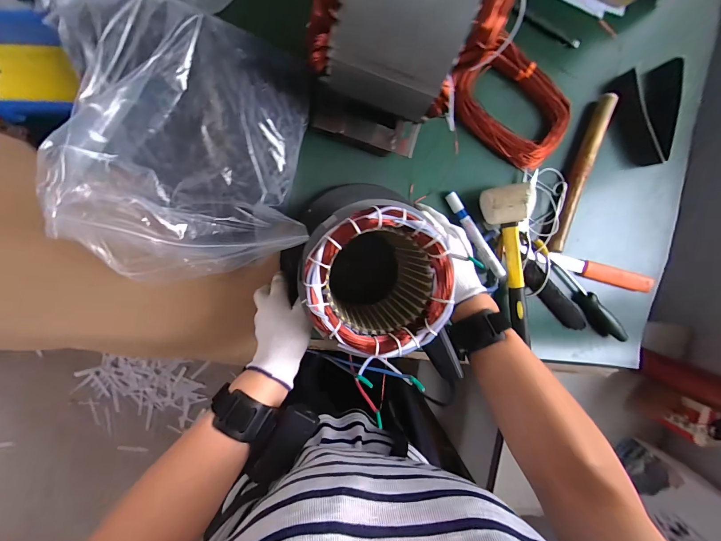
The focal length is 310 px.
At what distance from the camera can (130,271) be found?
36.3 cm

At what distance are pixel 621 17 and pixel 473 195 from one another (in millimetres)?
336

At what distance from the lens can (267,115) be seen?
34.0 cm

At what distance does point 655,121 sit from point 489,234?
320 millimetres

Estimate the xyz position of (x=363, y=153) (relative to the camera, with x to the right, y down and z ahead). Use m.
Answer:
(0.005, -0.165, 0.440)

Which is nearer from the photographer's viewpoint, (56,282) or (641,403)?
(56,282)

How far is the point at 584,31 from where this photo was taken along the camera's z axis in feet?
1.45

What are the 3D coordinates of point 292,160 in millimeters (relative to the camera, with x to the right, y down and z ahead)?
(-83, -136, 383)

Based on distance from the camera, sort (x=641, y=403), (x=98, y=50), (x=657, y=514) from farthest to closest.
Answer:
1. (x=641, y=403)
2. (x=657, y=514)
3. (x=98, y=50)

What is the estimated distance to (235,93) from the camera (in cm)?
32.2

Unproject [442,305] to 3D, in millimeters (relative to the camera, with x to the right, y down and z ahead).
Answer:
(75, 32, 284)

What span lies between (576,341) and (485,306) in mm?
303

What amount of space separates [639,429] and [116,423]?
1767 millimetres

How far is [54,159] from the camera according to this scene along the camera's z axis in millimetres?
270

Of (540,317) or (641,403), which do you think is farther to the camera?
(641,403)

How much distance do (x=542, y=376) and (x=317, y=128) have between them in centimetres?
37.9

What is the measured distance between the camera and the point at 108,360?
1.18 meters

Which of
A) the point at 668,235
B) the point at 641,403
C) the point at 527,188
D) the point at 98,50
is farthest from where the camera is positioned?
the point at 641,403

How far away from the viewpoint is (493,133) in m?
0.43

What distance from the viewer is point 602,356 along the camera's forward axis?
52.5 cm

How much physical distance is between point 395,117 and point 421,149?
5.5 centimetres

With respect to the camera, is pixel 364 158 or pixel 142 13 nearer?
pixel 142 13

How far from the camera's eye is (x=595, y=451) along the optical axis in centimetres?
26.3
